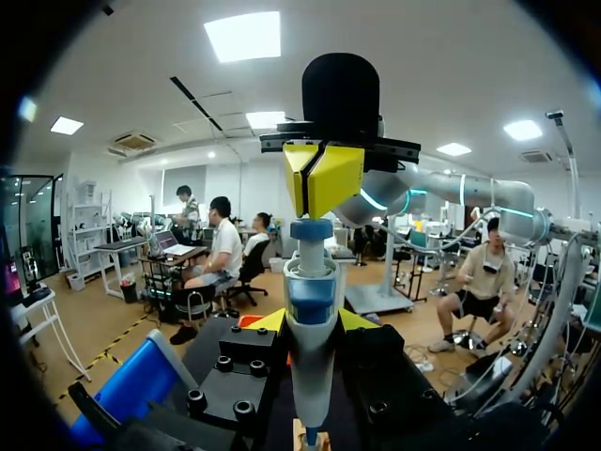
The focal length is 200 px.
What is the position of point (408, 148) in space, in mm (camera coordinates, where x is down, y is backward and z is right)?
(-69, -136, 80)

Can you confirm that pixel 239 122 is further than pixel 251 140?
No

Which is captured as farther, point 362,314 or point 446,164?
point 446,164

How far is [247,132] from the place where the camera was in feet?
10.503

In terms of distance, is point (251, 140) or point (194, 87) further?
point (251, 140)

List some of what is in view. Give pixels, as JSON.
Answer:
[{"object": "pipette", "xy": [310, 311]}]

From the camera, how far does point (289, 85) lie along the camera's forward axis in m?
1.804

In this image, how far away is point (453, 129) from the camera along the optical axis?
89.46 inches

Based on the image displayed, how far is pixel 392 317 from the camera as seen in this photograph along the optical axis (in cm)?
206.1

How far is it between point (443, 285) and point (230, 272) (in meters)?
3.112

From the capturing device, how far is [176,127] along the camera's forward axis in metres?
2.413

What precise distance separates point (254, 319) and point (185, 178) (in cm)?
583.5

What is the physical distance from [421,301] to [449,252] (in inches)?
40.10

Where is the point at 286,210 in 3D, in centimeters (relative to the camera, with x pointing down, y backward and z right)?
(-62.9, -524.4, -59.7)

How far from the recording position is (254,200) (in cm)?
512.6

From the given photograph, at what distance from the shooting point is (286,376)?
430 mm

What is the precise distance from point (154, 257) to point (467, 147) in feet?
17.331

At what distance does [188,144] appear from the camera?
323.3 cm
